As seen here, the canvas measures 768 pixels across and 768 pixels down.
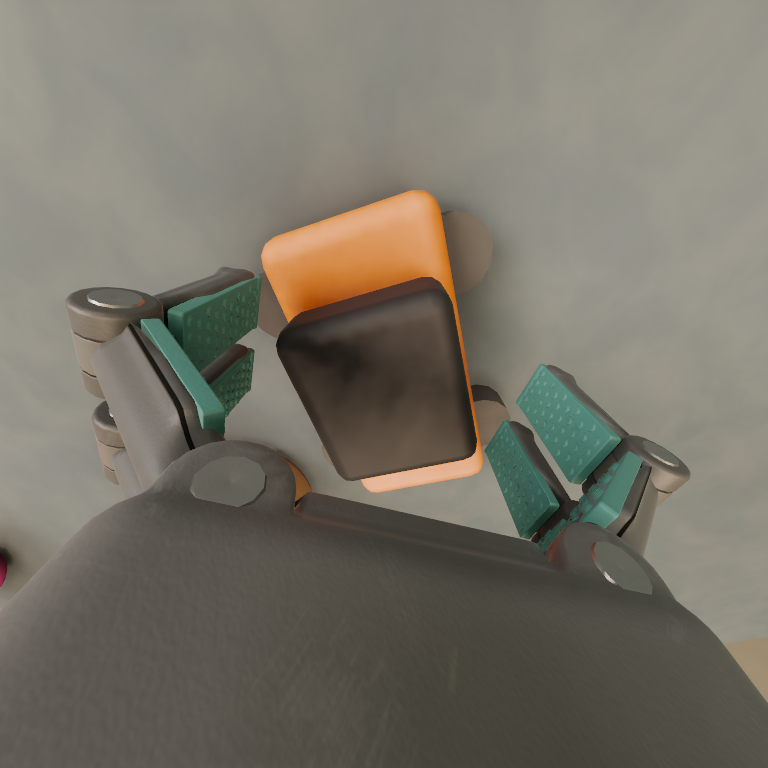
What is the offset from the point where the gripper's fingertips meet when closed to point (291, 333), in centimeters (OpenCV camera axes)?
(-3.6, -1.5, -2.0)

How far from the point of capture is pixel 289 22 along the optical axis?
0.116 m

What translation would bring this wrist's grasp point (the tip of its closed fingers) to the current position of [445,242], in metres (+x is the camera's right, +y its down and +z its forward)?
(0.024, -0.057, 0.000)

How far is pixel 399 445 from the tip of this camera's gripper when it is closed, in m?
0.030

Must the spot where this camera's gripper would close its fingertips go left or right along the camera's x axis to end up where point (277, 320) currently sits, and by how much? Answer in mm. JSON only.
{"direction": "left", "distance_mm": 57}

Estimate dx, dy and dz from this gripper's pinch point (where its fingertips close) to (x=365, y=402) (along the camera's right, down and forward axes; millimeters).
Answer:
(-10, 11, -10)

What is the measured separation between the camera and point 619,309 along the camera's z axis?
0.168 m

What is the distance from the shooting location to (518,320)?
0.172 metres

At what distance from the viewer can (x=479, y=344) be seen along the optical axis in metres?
0.180

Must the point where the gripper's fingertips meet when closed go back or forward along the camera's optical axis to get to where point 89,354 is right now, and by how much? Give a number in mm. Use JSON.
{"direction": "back", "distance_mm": 66}

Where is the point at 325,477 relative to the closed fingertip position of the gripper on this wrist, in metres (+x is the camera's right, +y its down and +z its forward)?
(-0.048, 0.077, 0.109)

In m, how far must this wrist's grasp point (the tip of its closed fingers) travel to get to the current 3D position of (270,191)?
0.105

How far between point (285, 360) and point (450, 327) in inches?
2.39

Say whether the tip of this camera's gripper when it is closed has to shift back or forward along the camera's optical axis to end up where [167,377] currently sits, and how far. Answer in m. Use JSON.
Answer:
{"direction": "back", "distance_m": 0.078}

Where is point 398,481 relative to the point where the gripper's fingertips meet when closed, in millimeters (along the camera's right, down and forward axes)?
(7, 64, 60)

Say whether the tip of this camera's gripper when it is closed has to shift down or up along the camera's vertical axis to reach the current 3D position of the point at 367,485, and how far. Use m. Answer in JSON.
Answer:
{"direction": "down", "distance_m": 0.068}

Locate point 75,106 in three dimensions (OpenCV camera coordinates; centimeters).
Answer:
(-13.2, -11.8, 13.0)

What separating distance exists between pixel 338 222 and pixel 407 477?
0.468 ft

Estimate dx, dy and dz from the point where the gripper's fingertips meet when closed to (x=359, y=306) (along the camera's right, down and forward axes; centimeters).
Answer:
(-1.1, -2.4, -2.0)

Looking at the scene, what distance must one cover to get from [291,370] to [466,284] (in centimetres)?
9.1
